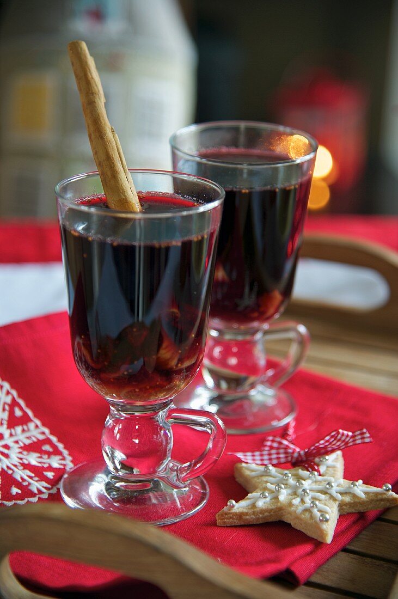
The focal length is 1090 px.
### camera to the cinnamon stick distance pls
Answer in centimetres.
48.2

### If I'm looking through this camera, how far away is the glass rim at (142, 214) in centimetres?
44.4

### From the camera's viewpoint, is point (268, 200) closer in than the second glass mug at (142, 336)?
no

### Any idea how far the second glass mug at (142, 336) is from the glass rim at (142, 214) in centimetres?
5.7

